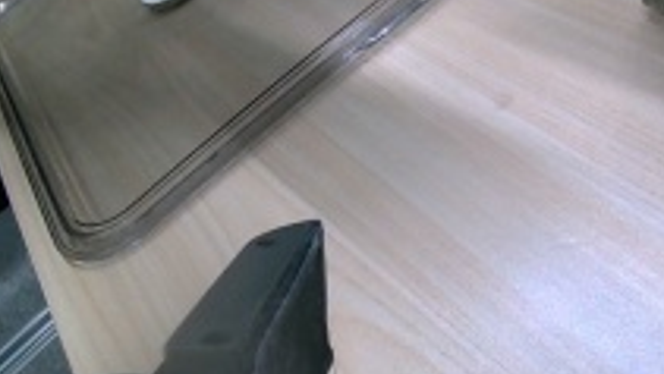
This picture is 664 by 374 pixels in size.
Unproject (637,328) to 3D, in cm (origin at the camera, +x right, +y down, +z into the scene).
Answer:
(6.6, 3.1, 13.8)

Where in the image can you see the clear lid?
(215, 39)

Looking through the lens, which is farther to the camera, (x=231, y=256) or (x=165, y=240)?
(x=165, y=240)

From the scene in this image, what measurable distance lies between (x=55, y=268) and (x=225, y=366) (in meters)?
0.208

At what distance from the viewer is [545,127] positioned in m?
0.188

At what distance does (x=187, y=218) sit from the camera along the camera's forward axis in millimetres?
244

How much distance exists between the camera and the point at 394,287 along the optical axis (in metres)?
0.180

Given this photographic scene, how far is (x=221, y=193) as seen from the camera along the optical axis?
24.3 centimetres

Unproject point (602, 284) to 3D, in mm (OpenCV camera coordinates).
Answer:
(62, 22, 149)

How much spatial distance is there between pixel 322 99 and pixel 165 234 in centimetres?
7.1

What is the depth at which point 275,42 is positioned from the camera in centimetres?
28.7

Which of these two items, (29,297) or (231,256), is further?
(29,297)

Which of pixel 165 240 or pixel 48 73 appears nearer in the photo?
pixel 165 240

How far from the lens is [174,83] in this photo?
1.002 ft

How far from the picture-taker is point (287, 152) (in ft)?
0.786

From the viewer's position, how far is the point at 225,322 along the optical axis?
3.07 inches

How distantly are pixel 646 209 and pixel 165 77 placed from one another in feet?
0.725

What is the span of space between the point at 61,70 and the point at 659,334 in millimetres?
320
